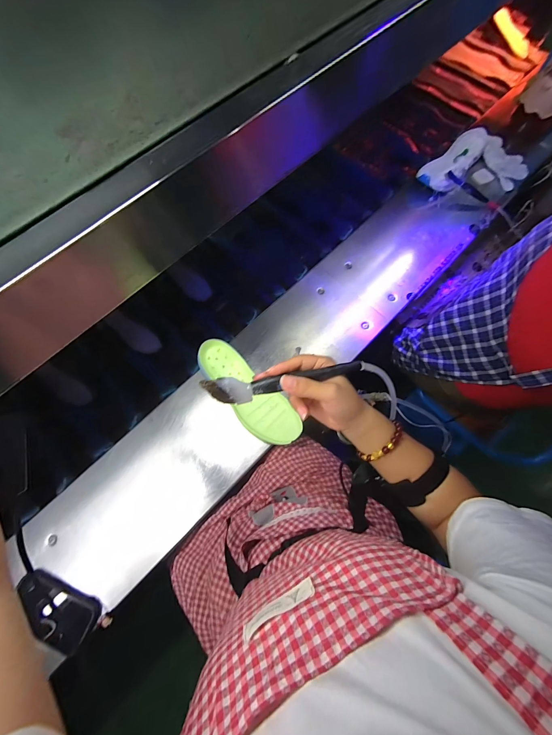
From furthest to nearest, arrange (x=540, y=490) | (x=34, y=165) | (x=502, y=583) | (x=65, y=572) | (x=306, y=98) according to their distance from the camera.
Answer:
(x=540, y=490), (x=306, y=98), (x=65, y=572), (x=34, y=165), (x=502, y=583)

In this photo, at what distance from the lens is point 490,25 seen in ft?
3.591

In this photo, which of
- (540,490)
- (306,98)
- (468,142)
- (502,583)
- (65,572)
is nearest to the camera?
(502,583)

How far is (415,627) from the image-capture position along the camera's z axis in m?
0.184

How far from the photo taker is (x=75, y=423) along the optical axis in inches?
28.36

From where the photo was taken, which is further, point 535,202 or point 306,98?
point 535,202

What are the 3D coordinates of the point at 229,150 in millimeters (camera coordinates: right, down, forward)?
(-118, -548, 721)

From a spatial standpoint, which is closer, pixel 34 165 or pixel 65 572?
pixel 34 165

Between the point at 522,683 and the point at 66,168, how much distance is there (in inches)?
20.49

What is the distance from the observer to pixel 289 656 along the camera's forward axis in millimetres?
196

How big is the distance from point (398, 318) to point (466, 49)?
3.928ft

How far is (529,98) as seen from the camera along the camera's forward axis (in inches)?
33.96

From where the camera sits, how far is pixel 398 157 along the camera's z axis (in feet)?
3.540

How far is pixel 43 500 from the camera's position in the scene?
630 mm

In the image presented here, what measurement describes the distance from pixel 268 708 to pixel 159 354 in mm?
678

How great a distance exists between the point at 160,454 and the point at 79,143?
531 mm

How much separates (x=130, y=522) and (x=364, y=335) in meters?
0.688

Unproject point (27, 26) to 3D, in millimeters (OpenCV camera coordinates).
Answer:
(-407, -560, 468)

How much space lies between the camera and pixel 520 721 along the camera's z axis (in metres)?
0.135

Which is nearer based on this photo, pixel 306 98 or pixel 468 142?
pixel 306 98

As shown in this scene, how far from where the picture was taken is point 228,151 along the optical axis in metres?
0.721

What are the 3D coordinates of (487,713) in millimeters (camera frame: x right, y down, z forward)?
(104, 170, 140)
